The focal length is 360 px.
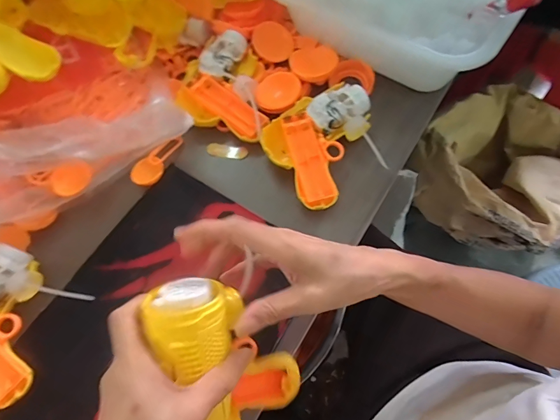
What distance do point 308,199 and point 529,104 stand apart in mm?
897

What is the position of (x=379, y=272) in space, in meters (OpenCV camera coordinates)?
(0.075, 0.047, 0.269)

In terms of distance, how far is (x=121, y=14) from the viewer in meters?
0.442

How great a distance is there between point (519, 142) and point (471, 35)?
0.777m

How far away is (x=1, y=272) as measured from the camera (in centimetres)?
37.8

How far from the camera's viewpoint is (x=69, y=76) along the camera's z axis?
455 mm

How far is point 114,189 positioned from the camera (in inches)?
17.91

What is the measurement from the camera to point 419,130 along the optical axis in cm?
54.8

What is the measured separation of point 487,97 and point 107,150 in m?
0.935

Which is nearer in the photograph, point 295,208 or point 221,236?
point 221,236

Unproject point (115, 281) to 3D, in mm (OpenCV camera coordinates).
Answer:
(-181, 79, 402)

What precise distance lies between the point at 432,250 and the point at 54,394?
91.6cm

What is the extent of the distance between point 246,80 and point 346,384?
0.437 meters

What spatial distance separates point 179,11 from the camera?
1.617 feet

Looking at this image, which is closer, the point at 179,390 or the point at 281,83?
the point at 179,390

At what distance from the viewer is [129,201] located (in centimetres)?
44.6

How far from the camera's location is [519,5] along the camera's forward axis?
39.3 centimetres

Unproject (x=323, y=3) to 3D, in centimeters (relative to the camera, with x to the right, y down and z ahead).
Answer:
(5.3, -24.7, 44.0)

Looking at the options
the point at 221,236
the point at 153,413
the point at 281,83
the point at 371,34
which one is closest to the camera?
the point at 153,413

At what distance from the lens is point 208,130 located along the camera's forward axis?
476mm

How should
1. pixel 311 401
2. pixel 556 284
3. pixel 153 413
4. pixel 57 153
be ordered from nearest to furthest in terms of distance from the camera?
1. pixel 153 413
2. pixel 57 153
3. pixel 311 401
4. pixel 556 284

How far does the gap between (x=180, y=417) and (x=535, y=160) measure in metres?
1.014
